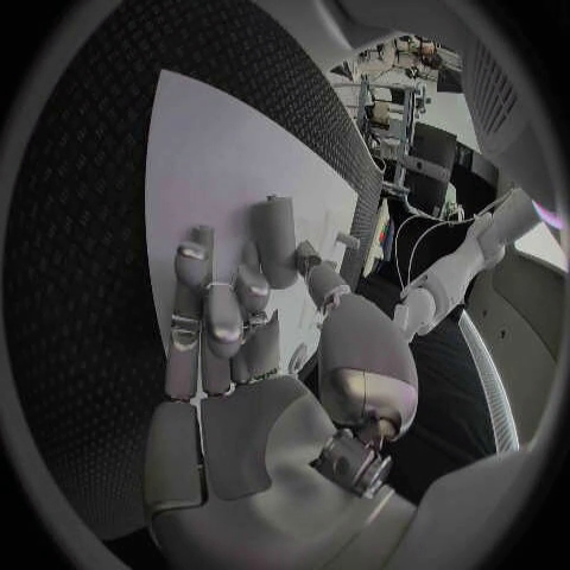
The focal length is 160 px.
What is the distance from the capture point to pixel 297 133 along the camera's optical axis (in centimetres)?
13.8

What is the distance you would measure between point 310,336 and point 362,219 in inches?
12.54

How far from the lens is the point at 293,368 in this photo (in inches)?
12.89

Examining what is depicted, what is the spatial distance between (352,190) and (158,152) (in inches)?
13.22

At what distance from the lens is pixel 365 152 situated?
30.5cm

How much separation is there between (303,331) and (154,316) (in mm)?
274

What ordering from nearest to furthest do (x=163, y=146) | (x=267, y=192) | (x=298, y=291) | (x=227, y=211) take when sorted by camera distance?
(x=163, y=146) < (x=227, y=211) < (x=267, y=192) < (x=298, y=291)

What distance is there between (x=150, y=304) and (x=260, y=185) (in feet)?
0.38

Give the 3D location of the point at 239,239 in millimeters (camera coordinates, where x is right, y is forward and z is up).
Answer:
(-35, 130, 31)

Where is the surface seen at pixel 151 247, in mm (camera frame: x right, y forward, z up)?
(-79, 78, 18)

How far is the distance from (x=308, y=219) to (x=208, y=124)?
147 mm

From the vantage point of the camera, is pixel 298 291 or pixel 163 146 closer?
pixel 163 146

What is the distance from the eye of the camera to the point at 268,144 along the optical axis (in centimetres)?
11.9

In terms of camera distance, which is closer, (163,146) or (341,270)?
(163,146)

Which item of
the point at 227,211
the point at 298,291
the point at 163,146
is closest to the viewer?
the point at 163,146

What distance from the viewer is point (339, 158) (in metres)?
0.22

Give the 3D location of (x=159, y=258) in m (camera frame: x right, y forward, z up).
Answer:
(-0.077, 0.084, 0.013)

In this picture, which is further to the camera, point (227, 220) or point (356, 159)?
point (356, 159)

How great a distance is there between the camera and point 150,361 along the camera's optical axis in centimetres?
9.9

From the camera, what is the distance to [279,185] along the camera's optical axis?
14.4cm

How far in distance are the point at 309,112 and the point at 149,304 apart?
0.21m

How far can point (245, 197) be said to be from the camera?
0.398 feet

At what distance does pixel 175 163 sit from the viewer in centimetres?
7.3
